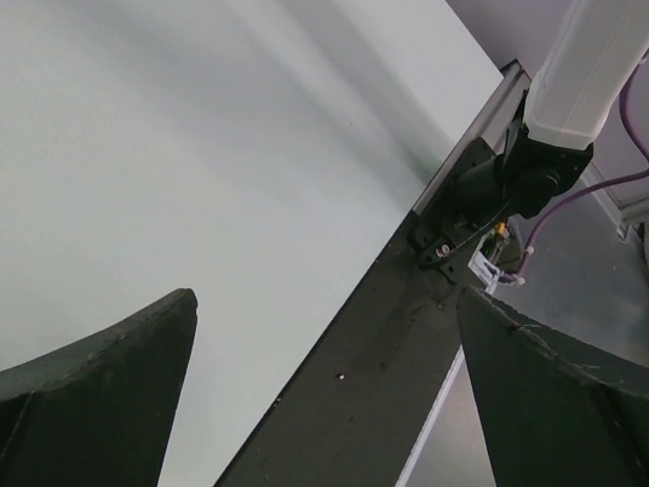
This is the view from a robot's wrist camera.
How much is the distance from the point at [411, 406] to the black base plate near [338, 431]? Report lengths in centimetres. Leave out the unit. 8
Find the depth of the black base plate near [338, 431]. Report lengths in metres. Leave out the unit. 0.36
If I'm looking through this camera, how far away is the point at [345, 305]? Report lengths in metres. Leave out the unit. 0.40
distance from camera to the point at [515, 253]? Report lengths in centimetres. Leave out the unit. 55
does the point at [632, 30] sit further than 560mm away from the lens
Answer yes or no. no
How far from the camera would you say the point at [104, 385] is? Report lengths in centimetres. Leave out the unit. 9
